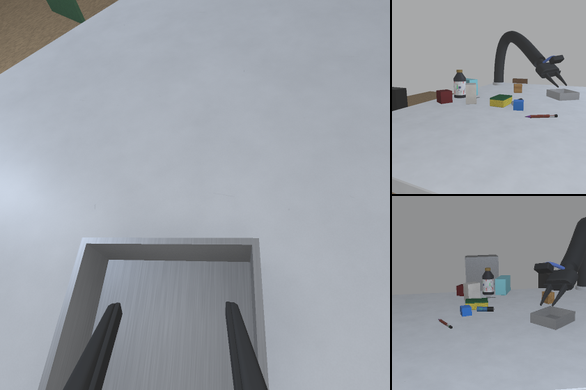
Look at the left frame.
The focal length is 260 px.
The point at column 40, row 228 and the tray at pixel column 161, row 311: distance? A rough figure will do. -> 12cm
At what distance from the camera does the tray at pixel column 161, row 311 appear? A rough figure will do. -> 16cm
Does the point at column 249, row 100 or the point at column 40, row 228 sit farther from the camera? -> the point at column 249, row 100
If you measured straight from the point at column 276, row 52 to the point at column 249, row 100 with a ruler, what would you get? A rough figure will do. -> 8cm
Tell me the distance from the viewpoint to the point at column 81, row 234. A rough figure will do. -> 20cm
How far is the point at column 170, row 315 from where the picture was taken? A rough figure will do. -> 16cm
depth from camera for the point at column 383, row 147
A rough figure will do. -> 20cm
